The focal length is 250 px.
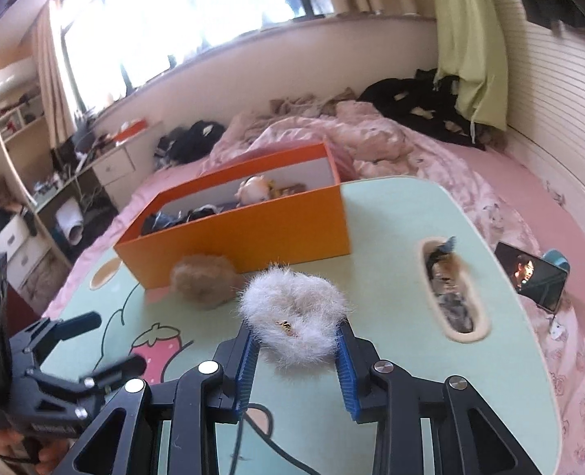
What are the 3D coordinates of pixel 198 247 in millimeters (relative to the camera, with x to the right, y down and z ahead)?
(-93, 9, 232)

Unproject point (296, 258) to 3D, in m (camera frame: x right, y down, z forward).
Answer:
(0.003, 0.020, 0.235)

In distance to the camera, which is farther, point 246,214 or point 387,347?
point 246,214

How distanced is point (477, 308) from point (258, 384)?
0.170m

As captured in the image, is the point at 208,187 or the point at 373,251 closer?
the point at 373,251

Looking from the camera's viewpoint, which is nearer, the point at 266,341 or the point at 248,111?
the point at 266,341

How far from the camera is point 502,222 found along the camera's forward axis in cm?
36.7

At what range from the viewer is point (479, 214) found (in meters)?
0.407

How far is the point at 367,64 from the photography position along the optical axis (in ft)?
2.908

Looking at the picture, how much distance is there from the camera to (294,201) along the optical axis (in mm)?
199

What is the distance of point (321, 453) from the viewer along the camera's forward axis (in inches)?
3.78

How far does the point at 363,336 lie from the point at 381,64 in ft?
3.858

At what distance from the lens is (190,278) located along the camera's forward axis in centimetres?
21.2

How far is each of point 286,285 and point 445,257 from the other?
0.531 feet

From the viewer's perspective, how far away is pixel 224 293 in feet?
0.715

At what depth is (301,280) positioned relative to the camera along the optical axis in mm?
112

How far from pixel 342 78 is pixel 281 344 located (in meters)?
1.184
